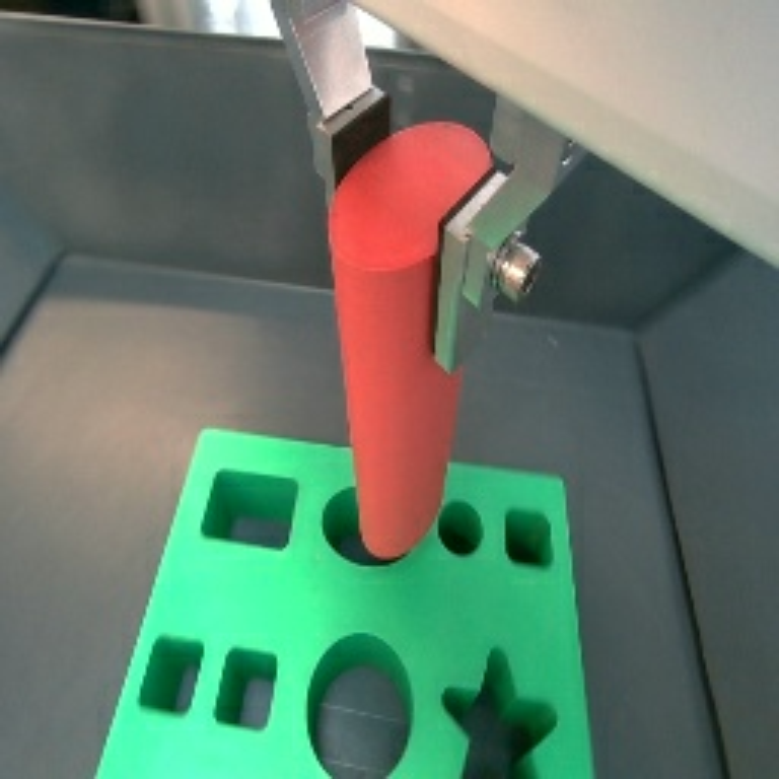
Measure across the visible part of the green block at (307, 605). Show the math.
True span ~ 23.1 cm
Endpoints: (150, 605), (573, 605)
Span in the image = 573 - 150 = 423 px
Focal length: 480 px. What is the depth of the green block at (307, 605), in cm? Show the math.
Depth = focal length * true span / span in the image = 480 * 23.1 / 423 = 26.2 cm
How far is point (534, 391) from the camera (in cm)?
39.3
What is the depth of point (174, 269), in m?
0.451
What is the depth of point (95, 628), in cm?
29.8
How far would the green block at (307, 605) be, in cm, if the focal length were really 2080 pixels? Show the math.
Depth = focal length * true span / span in the image = 2080 * 23.1 / 423 = 113.6 cm
